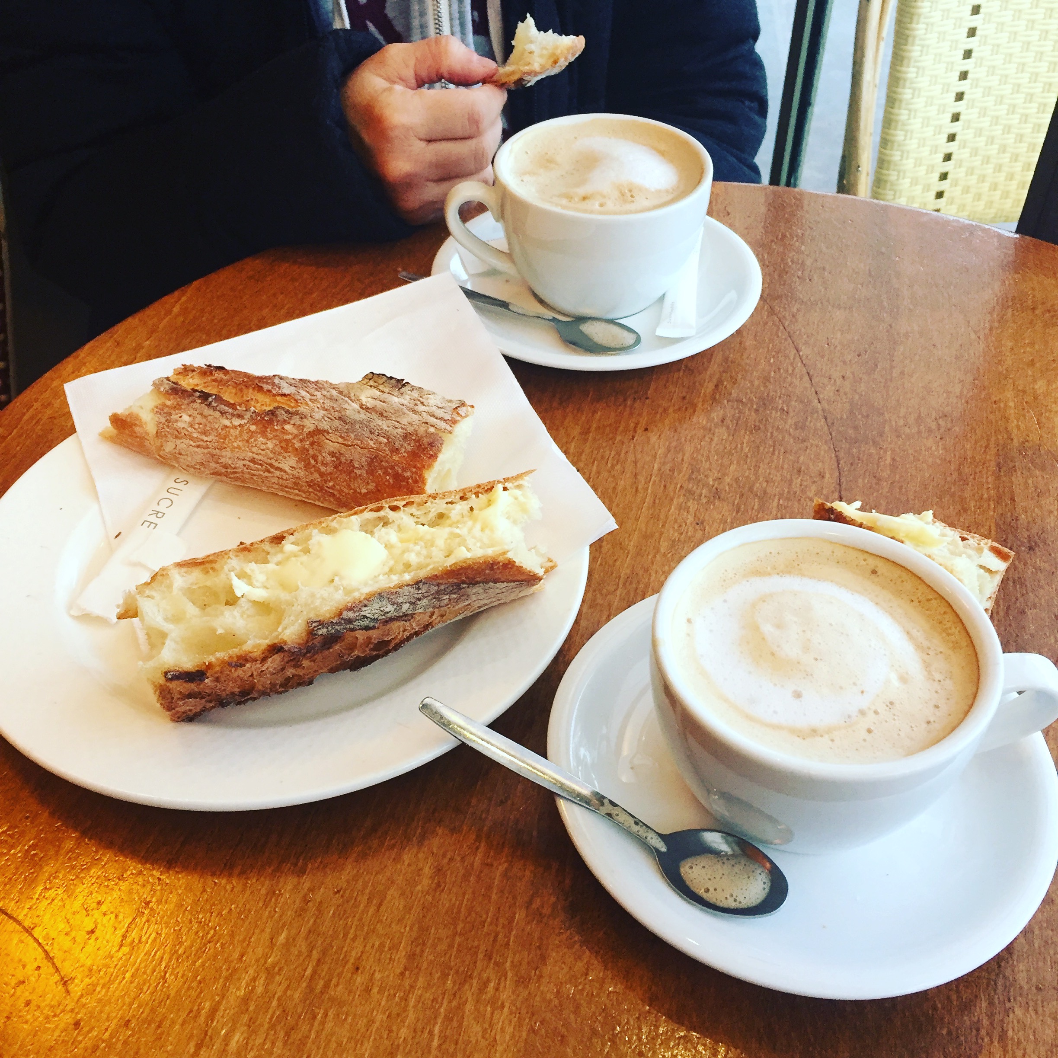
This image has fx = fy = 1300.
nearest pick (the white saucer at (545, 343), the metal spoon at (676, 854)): metal spoon
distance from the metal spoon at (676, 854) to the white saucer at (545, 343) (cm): 29
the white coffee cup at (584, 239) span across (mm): 94
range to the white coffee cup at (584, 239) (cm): 59
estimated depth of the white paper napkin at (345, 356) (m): 0.60
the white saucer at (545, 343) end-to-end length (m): 0.16
